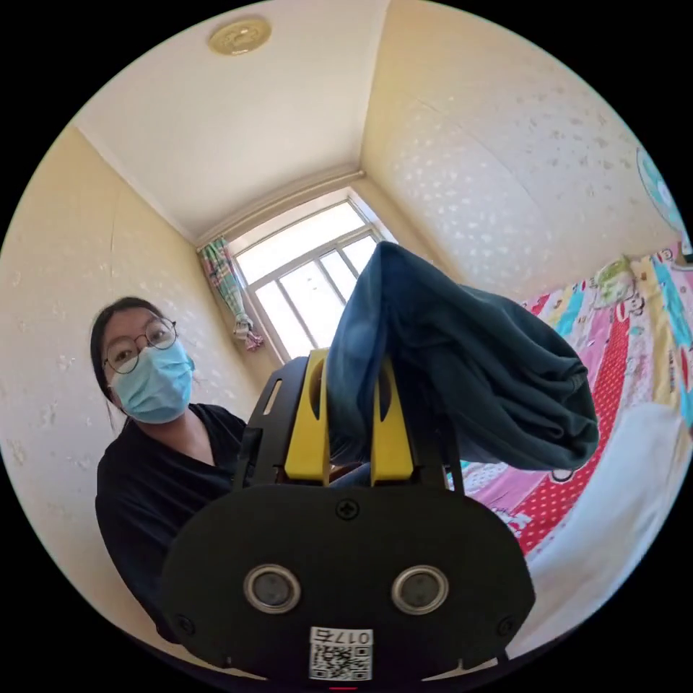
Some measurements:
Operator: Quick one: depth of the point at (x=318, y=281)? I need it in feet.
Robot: The point at (x=318, y=281) sits about 6.8 feet away.
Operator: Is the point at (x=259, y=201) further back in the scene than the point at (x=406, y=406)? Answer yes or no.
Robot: Yes
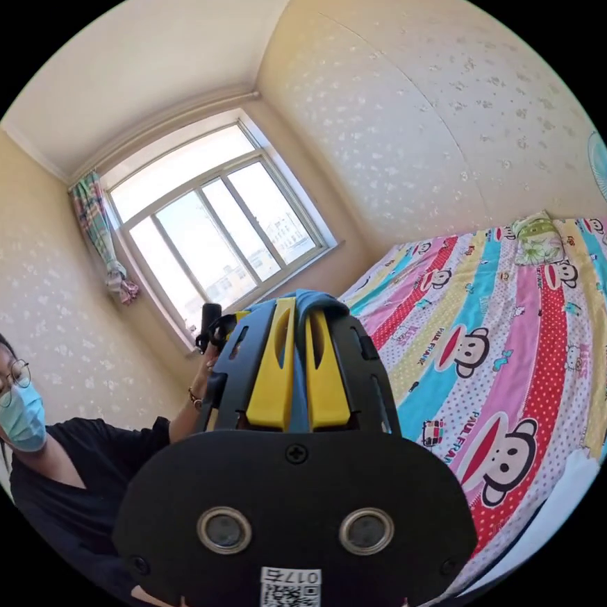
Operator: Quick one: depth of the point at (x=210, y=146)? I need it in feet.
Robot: The point at (x=210, y=146) sits about 5.0 feet away.
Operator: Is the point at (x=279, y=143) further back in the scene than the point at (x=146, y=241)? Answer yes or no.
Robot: Yes
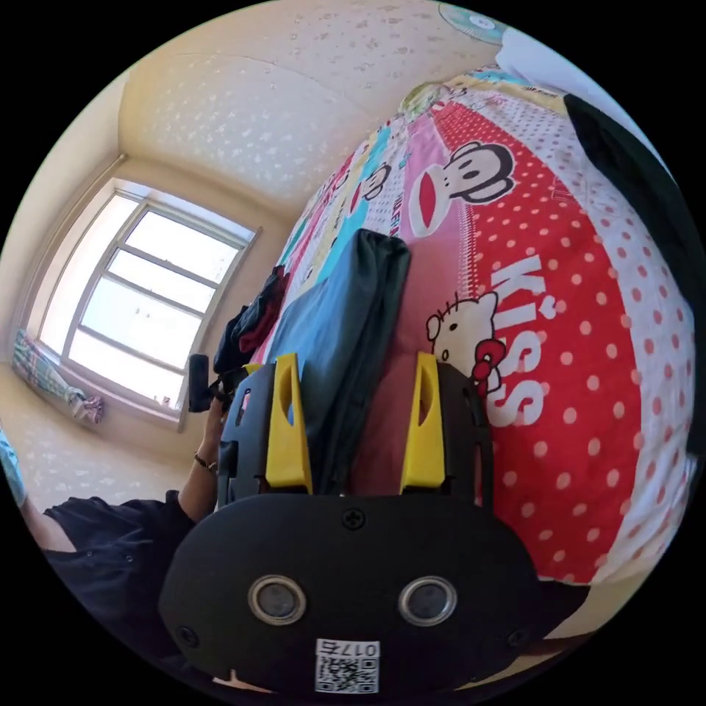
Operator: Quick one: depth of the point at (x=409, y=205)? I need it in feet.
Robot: The point at (x=409, y=205) sits about 0.8 feet away.
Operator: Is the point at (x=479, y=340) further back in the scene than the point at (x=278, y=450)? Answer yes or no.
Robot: Yes
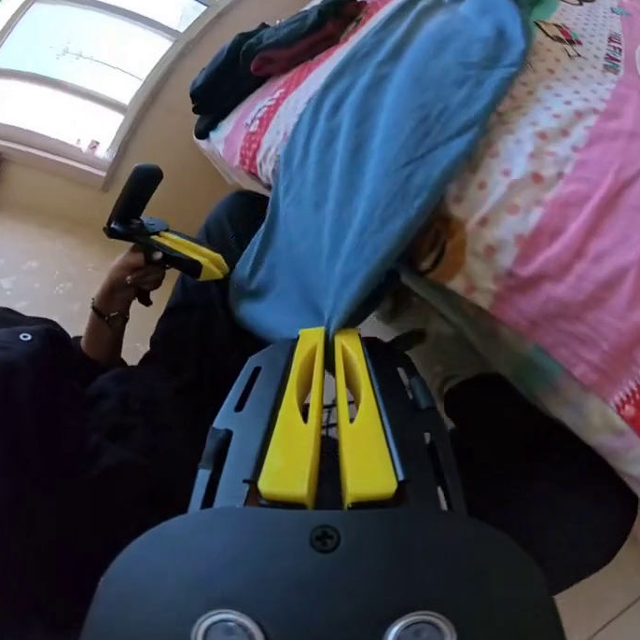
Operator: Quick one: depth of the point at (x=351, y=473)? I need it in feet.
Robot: The point at (x=351, y=473) sits about 0.2 feet away.
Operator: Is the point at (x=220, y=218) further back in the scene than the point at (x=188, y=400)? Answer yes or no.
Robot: Yes
